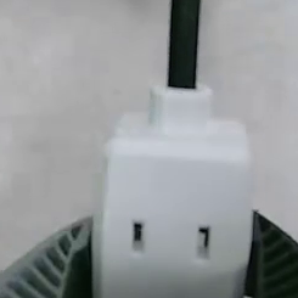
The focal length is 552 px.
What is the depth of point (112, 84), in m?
0.133
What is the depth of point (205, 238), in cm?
11.0
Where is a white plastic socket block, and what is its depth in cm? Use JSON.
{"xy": [173, 178], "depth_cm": 10.9}
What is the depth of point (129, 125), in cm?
11.7
